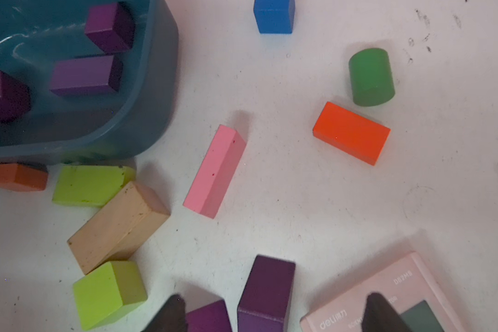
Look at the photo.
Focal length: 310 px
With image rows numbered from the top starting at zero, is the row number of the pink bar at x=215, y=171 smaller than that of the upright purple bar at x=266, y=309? yes
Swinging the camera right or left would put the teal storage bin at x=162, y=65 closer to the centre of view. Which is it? left
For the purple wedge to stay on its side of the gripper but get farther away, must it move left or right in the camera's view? left
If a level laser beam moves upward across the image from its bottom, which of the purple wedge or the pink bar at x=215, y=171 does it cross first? the purple wedge
